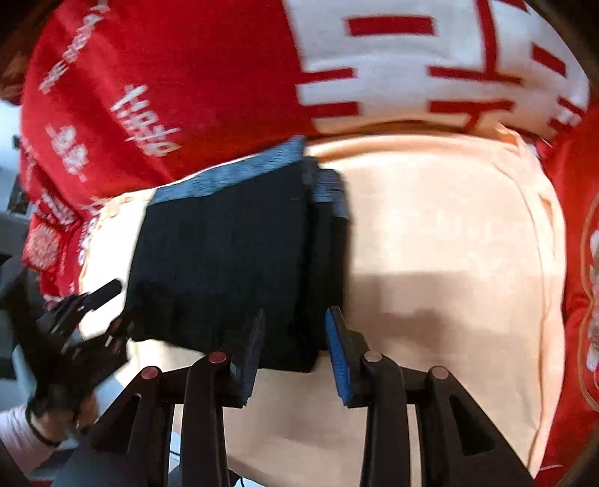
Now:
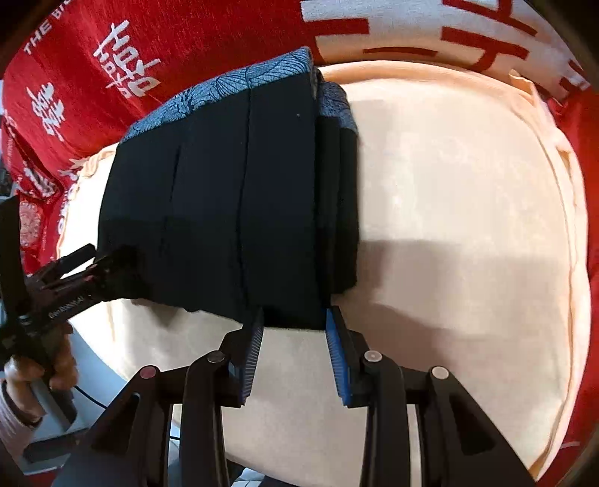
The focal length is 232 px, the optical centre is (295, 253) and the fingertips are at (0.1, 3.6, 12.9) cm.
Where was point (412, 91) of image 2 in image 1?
[401, 162]
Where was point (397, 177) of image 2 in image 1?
[382, 242]
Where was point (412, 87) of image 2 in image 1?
[401, 158]
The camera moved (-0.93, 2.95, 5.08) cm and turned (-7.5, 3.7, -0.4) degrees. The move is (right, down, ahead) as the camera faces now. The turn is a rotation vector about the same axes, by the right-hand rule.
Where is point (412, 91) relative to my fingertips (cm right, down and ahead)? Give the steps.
Same point in image 1: (401, 162)
Lens distortion: too large to triangulate
Estimated depth ≈ 14.8 cm
Right of the camera ≈ 10.4 cm
Down from the camera ≈ -14.5 cm
From the fingertips = (right, down, depth) − fingertips = (10.4, -14.5, 14.8) − (0.1, 3.6, 12.9) = (10.3, -18.1, 1.9) cm
Between the fingers? no
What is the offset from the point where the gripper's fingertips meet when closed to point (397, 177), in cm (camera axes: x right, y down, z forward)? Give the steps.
Same point in image 1: (382, 242)
Lens distortion: too large to triangulate
Estimated depth ≈ 15.0 cm
Right of the camera ≈ 7.5 cm
Down from the camera ≈ -5.6 cm
From the fingertips = (right, down, depth) − fingertips = (7.5, -5.6, 15.0) − (0.1, 3.6, 12.9) = (7.4, -9.2, 2.1) cm
Between the fingers? no
